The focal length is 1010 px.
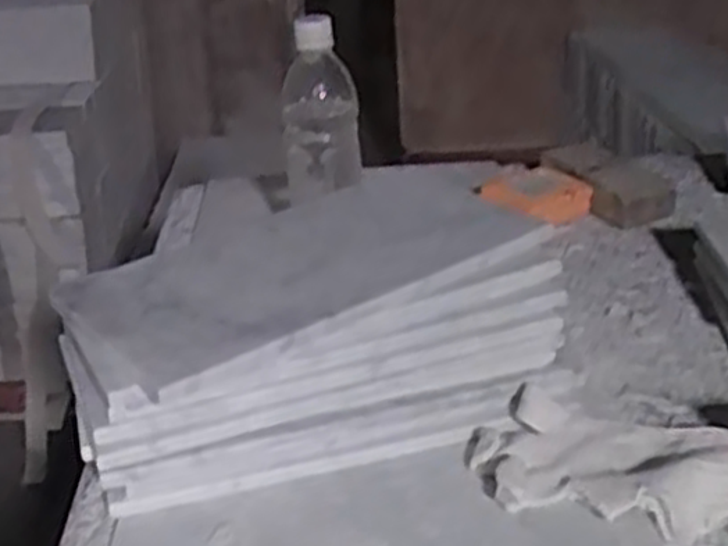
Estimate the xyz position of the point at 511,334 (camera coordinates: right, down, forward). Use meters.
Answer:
(0.096, 0.040, 0.670)

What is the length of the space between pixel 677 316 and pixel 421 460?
27.4 cm

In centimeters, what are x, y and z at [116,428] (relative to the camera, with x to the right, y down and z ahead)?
(-14.4, 9.1, 57.8)

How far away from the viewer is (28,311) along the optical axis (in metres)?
1.854

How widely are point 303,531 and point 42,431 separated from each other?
1340 mm

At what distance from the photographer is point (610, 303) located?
82.3 centimetres

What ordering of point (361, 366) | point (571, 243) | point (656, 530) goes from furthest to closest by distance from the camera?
point (571, 243), point (361, 366), point (656, 530)

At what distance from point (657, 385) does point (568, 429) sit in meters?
0.115

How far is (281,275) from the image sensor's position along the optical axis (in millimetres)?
672

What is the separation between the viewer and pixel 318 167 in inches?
33.85

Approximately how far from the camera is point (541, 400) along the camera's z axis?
652 mm

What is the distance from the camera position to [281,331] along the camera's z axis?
0.591 meters

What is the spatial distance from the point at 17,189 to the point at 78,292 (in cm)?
124.1

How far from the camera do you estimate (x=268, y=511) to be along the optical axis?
599 mm

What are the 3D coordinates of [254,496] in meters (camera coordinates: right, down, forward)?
(-0.066, 0.135, 0.609)

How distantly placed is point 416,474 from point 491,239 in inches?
6.24

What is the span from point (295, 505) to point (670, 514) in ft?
0.693

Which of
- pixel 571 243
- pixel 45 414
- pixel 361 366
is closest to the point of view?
pixel 361 366

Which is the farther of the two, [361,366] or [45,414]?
[45,414]

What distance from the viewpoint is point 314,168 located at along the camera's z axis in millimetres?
866

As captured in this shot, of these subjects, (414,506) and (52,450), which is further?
(52,450)

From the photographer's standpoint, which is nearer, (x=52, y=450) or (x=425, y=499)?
(x=425, y=499)

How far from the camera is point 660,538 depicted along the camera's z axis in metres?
0.567
